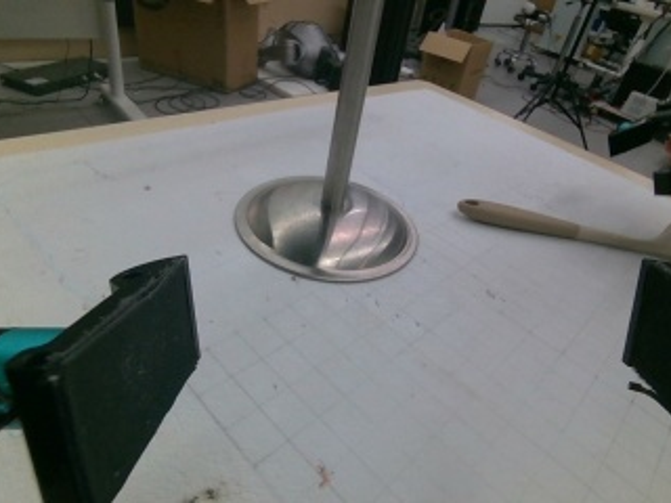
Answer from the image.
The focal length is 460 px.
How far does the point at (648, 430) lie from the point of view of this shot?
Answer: 10.1 inches
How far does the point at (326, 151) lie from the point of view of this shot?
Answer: 19.2 inches
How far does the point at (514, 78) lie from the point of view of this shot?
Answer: 138.1 inches
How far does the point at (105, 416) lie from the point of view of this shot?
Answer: 2.5 inches
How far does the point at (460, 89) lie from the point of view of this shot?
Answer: 104.9 inches
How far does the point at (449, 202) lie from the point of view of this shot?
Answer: 17.4 inches
